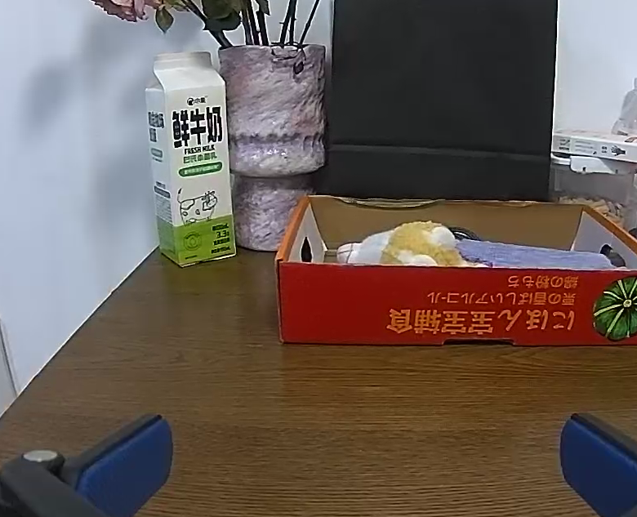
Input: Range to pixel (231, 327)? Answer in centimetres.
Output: 52.3
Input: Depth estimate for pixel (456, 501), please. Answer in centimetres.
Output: 30.5
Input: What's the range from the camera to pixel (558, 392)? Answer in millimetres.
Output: 407
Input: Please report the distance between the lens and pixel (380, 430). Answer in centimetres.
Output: 37.4
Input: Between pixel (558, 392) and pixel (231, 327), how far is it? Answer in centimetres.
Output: 27.5
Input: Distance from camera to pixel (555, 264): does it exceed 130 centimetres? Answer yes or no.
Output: No
